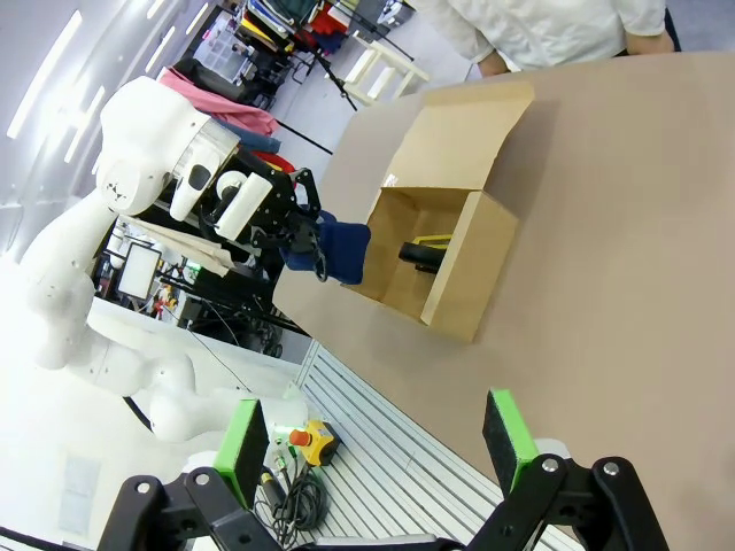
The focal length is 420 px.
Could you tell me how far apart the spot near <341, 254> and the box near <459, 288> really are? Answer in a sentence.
The distance of the spot near <341, 254> from the box near <459, 288> is about 15.1 centimetres.
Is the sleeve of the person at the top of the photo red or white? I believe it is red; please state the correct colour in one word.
White
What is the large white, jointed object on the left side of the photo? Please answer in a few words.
A robot arm
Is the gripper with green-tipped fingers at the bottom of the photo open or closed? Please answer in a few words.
It is open.
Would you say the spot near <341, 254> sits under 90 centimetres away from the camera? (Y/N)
Y
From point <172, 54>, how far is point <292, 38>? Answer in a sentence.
Taking depth into account, point <172, 54> and point <292, 38> are 308.1 centimetres apart.
